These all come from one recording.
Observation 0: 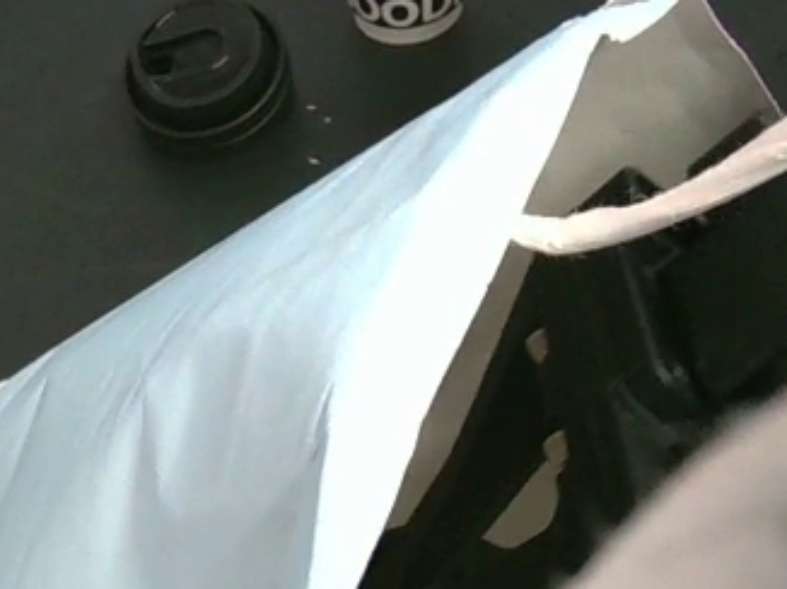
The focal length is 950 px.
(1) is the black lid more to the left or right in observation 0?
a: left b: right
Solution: a
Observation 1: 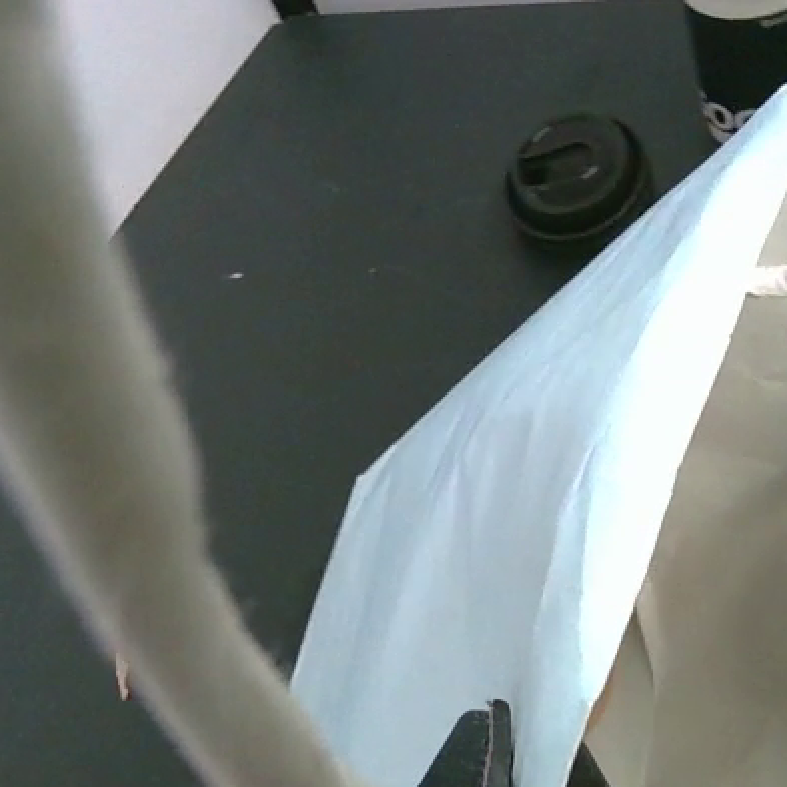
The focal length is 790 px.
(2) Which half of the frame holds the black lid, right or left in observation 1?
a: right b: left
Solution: a
